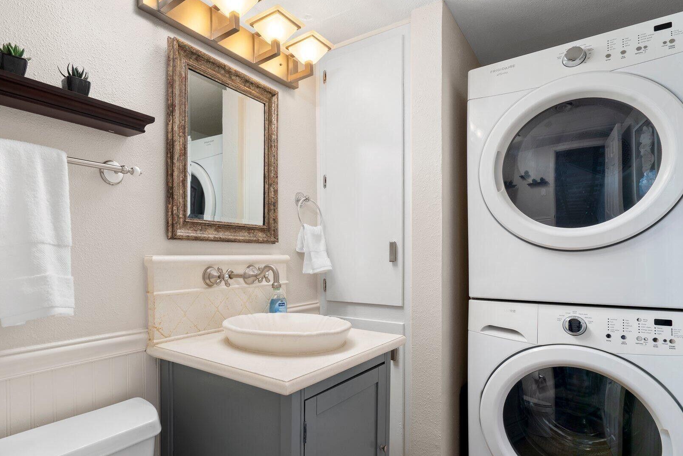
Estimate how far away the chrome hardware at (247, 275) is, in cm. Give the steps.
Edge pixels: (202, 274), (279, 276)
Actual size ≈ 27.3 cm
Apparent size = √((279 - 202)² + (276 - 274)²) = 77 px
Focal length ≈ 390 px
Depth = focal length · actual size / apparent size = 390 · 27.3 / 77 = 138.3 cm
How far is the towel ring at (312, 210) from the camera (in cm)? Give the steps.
Edge pixels: (303, 193), (310, 225)
Actual size ≈ 15.3 cm
Apparent size = √((310 - 303)² + (225 - 193)²) = 33 px
Depth = focal length · actual size / apparent size = 390 · 15.3 / 33 = 180.8 cm
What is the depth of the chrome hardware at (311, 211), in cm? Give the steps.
Edge pixels: (304, 193), (311, 225)
Actual size ≈ 15.2 cm
Apparent size = √((311 - 304)² + (225 - 193)²) = 33 px
Depth = focal length · actual size / apparent size = 390 · 15.2 / 33 = 179.6 cm
